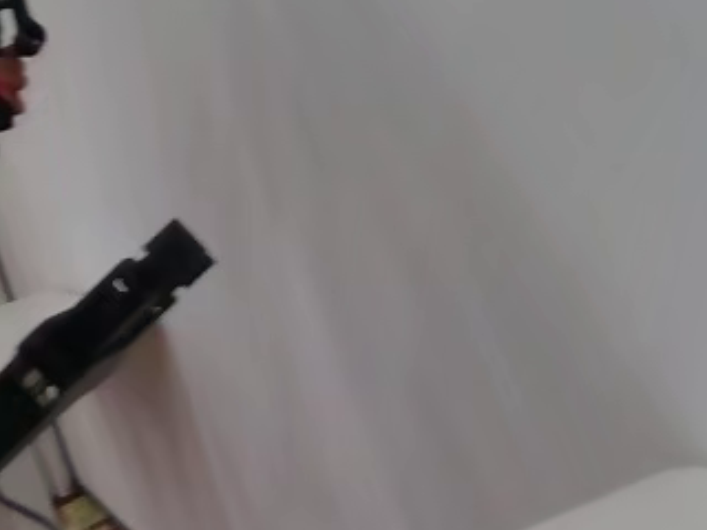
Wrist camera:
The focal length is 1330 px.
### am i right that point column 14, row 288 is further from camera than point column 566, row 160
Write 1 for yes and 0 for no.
1

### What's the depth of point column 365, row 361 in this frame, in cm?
132 cm

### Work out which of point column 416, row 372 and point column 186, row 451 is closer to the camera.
point column 416, row 372

